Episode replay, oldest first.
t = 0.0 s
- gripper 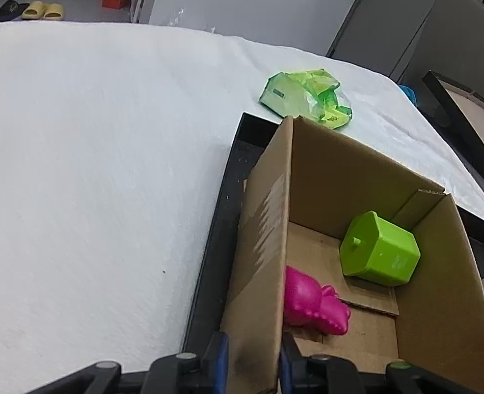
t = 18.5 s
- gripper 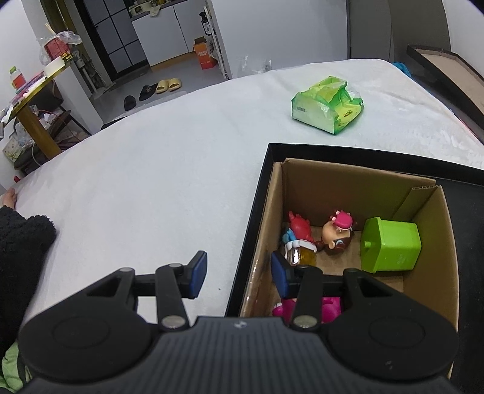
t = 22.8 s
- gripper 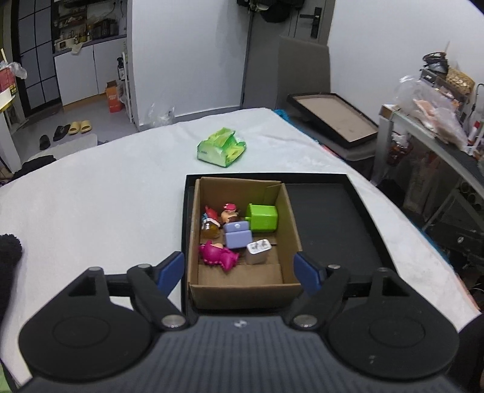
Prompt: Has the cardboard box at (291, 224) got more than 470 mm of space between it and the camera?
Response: No

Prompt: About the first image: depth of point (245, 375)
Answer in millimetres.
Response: I'd say 135 mm.

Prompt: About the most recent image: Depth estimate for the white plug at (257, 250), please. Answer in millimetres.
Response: That's 350 mm.

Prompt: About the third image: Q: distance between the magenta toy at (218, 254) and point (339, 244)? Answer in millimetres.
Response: 256 mm

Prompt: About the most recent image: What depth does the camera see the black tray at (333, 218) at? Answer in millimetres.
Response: The camera is 480 mm from the black tray at (333, 218).

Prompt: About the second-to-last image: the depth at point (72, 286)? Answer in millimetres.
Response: Roughly 268 mm from the viewpoint.

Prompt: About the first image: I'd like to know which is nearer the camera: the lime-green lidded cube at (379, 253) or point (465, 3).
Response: It looks like the lime-green lidded cube at (379, 253) is nearer.

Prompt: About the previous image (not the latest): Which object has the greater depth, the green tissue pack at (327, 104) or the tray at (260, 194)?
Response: It's the green tissue pack.

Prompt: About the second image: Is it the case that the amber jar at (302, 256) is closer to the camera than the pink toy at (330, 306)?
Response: No

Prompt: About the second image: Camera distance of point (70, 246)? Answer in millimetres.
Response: Estimated at 316 mm.

